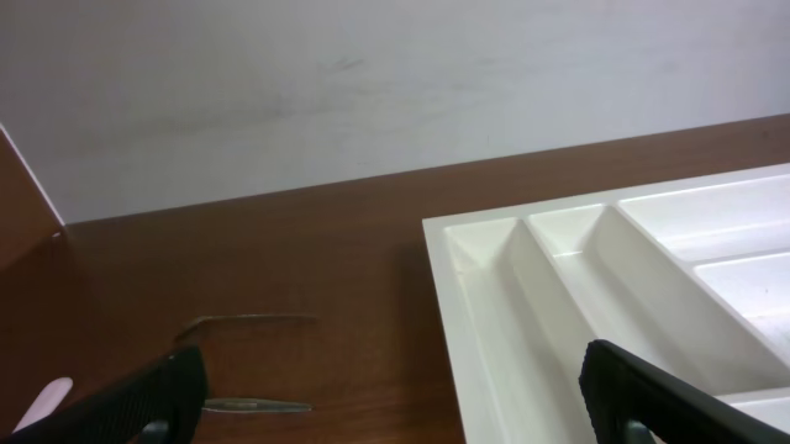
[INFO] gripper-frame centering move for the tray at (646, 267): 20.8 cm right; 10.7 cm down
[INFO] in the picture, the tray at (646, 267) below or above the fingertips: above
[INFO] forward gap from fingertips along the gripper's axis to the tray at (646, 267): 21.2 cm
